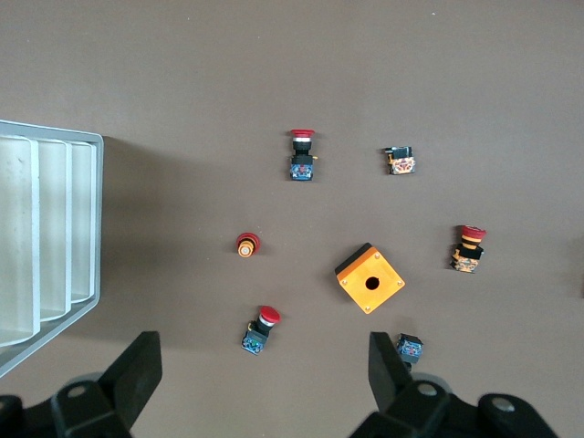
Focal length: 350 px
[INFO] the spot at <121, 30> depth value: 529mm
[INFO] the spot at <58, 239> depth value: 491mm
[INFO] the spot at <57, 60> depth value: 534mm
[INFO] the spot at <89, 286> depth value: 577mm
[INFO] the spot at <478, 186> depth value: 585mm
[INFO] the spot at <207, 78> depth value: 545mm
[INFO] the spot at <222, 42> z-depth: 535mm
